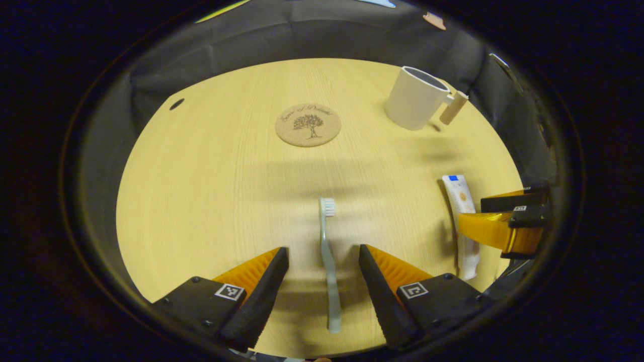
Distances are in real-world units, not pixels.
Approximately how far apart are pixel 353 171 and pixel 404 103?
0.156 metres

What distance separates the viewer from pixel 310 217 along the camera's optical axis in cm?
16.9

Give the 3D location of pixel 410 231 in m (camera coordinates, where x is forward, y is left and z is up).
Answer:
(0.166, -0.107, -0.062)

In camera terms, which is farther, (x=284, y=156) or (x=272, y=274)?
(x=284, y=156)

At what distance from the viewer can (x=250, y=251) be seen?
0.493 feet

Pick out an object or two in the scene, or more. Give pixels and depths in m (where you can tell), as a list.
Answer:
- wooden desktop (211, 190): 0.175 m
- toothpaste tube (462, 201)
- pale toothbrush (327, 262): 0.149 m
- round cork coaster (307, 125): 0.215 m

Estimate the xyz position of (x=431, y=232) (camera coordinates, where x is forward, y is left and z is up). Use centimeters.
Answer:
(16.5, -14.3, -6.8)

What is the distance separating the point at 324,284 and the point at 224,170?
7.83 inches

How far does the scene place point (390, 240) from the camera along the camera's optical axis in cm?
16.1

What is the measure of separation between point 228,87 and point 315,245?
1.417 ft

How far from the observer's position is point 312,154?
201 mm

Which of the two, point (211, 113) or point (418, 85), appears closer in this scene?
point (418, 85)

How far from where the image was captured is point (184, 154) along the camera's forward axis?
0.197 meters

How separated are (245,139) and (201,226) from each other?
150mm

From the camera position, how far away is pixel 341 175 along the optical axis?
19.0 centimetres

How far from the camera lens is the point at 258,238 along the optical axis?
0.515 feet

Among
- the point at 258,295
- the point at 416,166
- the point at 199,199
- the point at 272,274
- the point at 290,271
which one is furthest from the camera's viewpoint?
the point at 416,166

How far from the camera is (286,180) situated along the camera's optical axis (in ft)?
0.606
